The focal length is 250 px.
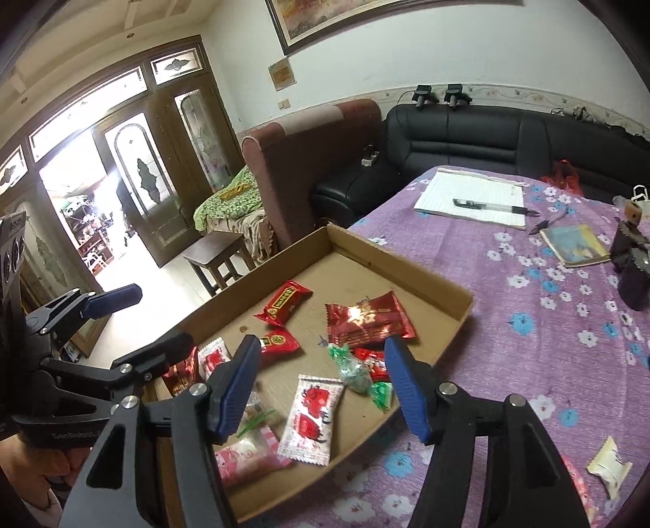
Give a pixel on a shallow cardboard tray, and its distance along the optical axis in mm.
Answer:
[406,264], 233 mm

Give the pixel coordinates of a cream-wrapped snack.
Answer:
(609, 467)

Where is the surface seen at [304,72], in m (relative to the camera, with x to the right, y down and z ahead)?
(-0.158, -1.714, 1.610)

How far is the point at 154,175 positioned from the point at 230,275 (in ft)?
6.03

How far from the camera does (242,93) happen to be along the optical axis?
7.341 feet

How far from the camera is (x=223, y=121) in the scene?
2.55 m

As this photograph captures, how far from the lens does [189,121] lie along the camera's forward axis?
2.25 meters

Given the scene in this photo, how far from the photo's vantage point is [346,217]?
3.959 feet

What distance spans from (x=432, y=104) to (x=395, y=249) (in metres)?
1.34

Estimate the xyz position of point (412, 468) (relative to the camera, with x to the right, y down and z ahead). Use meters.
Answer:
(0.062, 0.137, 0.127)

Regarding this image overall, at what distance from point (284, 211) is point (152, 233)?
2086mm

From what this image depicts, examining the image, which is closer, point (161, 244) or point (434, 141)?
point (434, 141)

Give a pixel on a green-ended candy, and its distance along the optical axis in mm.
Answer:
[356, 372], 177 mm

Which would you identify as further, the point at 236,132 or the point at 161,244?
the point at 236,132

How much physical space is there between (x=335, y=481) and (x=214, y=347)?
18.2 centimetres

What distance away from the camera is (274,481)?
0.14m

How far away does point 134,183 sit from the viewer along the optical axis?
204.1 cm

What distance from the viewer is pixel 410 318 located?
225 millimetres

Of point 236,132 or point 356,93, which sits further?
point 236,132

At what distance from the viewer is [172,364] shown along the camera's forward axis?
0.377ft

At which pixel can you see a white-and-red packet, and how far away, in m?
[312, 420], 0.161 m

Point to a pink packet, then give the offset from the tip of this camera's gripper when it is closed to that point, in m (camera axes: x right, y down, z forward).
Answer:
(244, 457), offset (-0.060, 0.100, 0.012)
